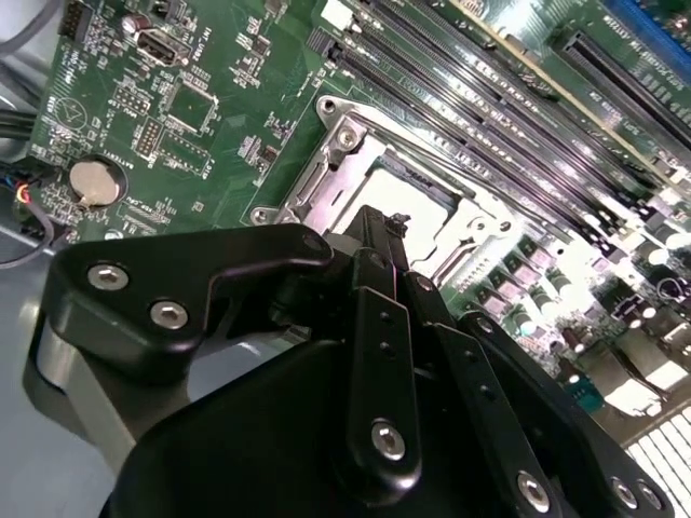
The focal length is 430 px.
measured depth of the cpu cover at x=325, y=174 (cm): 17.5
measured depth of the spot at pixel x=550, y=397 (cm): 9.7
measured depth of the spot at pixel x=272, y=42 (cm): 15.7
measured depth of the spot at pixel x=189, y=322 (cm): 7.1
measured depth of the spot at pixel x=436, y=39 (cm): 15.3
